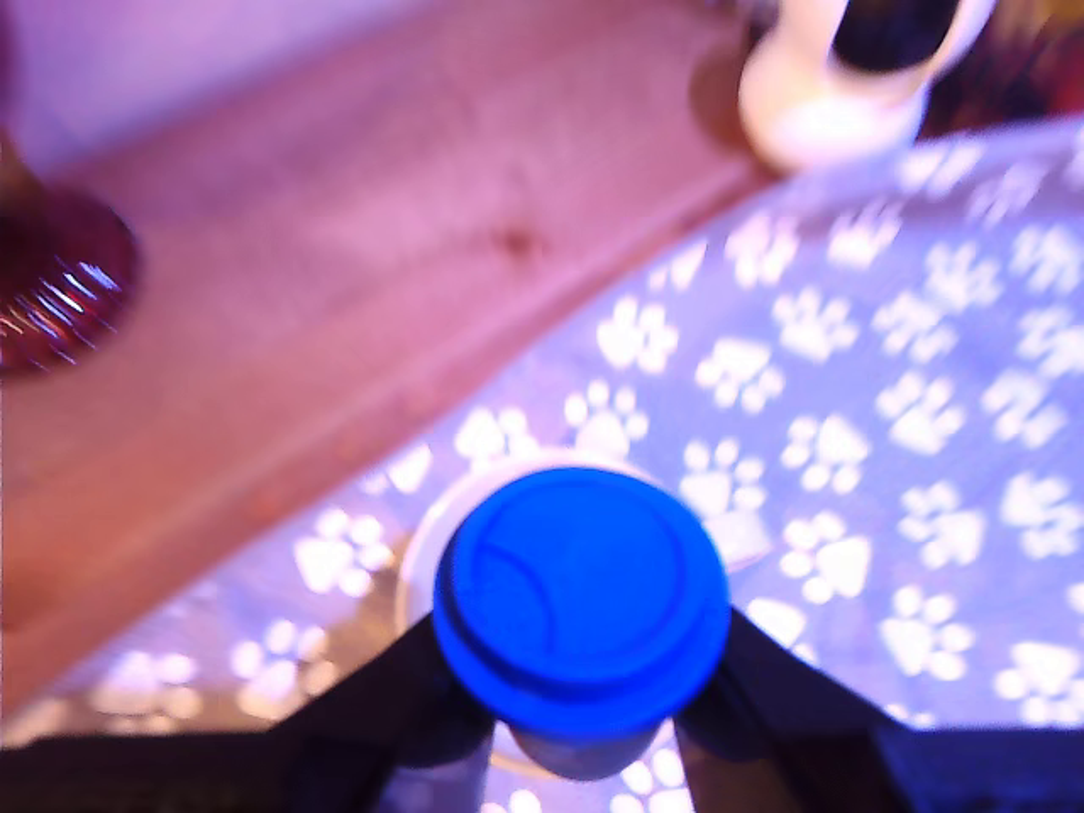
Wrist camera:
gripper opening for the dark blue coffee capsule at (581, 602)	3.2 cm
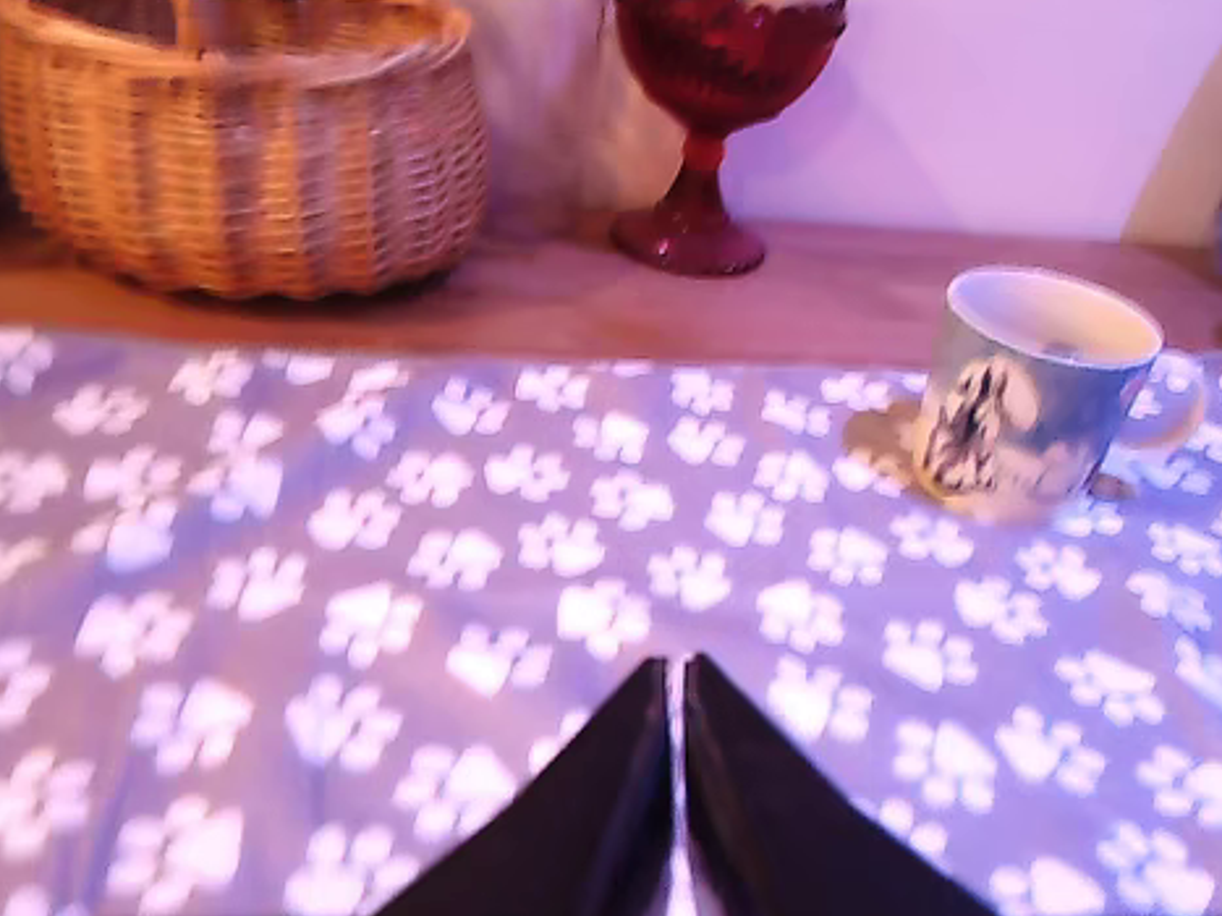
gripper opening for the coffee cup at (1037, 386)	7.4 cm
